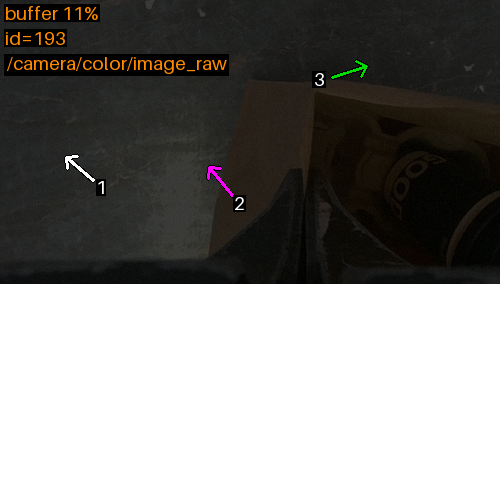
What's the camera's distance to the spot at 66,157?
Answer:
44.2 cm
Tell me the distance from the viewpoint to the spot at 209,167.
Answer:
44.1 cm
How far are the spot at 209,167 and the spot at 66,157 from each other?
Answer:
13.1 cm
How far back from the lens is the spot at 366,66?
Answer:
42.9 cm
